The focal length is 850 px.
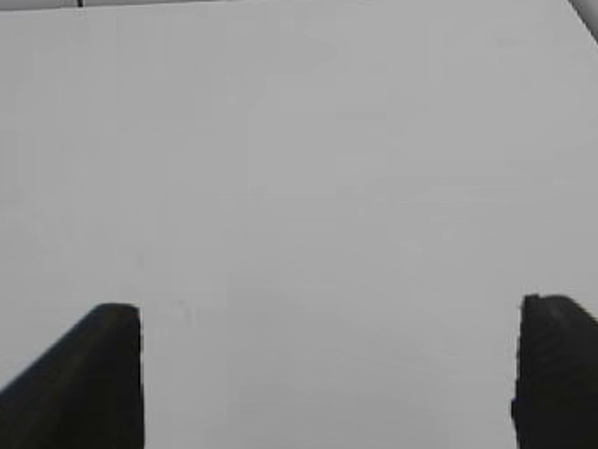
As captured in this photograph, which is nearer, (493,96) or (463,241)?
(463,241)

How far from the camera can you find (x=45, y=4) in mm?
654

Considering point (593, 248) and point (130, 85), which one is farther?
point (130, 85)

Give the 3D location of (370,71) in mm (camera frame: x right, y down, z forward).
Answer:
(50, -108, 597)

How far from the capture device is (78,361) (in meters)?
0.10

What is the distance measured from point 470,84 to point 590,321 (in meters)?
0.50

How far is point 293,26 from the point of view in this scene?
0.64 metres

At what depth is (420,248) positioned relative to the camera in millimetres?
473

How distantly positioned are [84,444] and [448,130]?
1.557ft

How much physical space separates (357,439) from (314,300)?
3.30 inches

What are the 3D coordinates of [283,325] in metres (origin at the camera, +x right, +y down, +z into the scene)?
(-0.008, 0.051, 0.436)

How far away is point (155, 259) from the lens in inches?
18.50

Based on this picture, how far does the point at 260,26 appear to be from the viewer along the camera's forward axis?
640 mm

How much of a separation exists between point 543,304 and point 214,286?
1.157ft

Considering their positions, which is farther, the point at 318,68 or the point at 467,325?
the point at 318,68

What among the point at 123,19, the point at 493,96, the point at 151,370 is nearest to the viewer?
the point at 151,370

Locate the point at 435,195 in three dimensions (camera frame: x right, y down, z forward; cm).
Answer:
(8.2, -1.8, 50.4)

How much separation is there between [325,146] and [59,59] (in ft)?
0.69

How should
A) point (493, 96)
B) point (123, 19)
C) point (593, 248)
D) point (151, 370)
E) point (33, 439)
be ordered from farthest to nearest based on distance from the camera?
point (123, 19)
point (493, 96)
point (593, 248)
point (151, 370)
point (33, 439)

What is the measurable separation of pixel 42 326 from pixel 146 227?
0.267ft

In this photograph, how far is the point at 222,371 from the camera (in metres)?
0.42

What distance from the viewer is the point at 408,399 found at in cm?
40.3

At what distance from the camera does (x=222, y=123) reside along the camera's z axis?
0.55 meters
